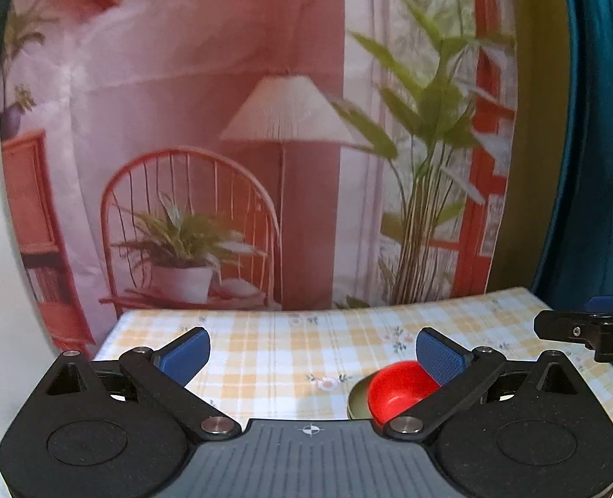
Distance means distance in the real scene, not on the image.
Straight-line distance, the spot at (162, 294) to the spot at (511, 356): 74.8 centimeters.
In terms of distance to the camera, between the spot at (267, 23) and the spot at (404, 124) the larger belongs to the spot at (404, 124).
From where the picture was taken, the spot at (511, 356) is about 47.3 centimeters away.
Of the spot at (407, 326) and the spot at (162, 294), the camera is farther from the spot at (162, 294).
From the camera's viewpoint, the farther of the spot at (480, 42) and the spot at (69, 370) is the spot at (480, 42).
